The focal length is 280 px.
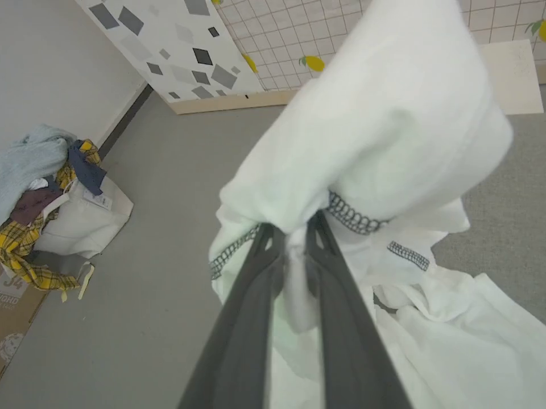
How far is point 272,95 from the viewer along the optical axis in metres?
1.037

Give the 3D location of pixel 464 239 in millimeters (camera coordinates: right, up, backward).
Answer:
(178, -33, -249)

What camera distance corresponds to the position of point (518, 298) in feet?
0.686

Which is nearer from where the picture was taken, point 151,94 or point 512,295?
point 512,295

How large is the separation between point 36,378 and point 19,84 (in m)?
1.136

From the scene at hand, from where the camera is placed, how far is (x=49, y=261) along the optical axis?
3.575 feet

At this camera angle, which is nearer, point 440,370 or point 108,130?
point 440,370

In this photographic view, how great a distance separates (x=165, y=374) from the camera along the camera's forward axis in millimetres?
749

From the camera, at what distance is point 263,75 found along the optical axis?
3.154 ft

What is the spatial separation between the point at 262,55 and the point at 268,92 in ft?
0.515

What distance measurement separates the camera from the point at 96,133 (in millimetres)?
1444

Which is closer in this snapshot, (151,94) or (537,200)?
(537,200)

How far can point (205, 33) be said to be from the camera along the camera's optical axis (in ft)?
2.864

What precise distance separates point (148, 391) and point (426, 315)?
0.810 m

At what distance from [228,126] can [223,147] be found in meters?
0.117

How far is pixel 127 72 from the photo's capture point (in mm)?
1513

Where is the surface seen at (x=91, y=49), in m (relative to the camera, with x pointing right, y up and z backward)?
(-0.896, 0.765, -1.346)
